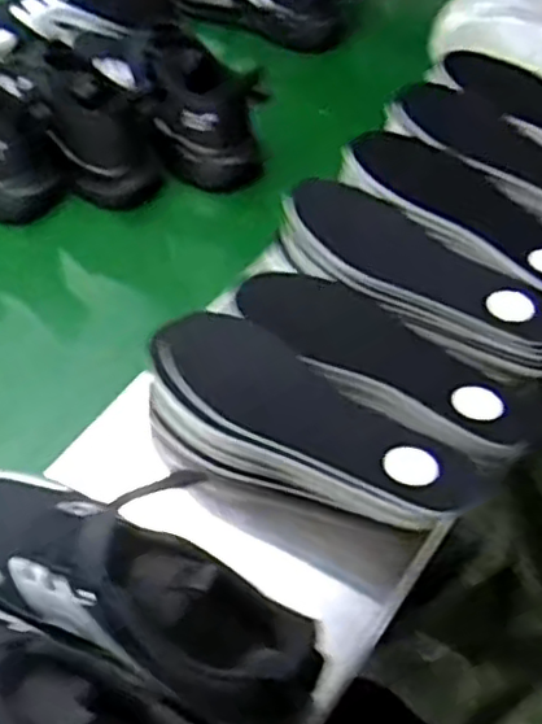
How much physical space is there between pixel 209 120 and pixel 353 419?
34.2cm

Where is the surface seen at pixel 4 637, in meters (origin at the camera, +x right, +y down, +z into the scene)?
(-0.131, 0.136, 0.387)

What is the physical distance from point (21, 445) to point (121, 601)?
9.26 inches

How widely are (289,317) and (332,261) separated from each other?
2.74 inches

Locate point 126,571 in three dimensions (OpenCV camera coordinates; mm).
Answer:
(-76, 110, 419)

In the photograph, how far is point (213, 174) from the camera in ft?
2.587

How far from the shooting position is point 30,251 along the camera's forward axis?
719mm

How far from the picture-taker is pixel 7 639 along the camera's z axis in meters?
0.386

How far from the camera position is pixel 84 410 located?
2.062 ft

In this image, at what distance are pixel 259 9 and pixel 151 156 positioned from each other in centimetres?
29.2

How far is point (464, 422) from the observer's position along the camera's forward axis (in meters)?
0.550

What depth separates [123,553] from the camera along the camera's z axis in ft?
1.390

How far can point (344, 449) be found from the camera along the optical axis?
524 millimetres

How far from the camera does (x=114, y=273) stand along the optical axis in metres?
0.712

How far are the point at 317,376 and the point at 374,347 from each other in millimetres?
51

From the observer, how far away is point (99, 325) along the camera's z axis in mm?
672

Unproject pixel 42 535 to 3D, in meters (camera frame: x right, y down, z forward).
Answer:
(-0.130, 0.099, 0.453)

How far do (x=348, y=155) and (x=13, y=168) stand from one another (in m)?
0.283
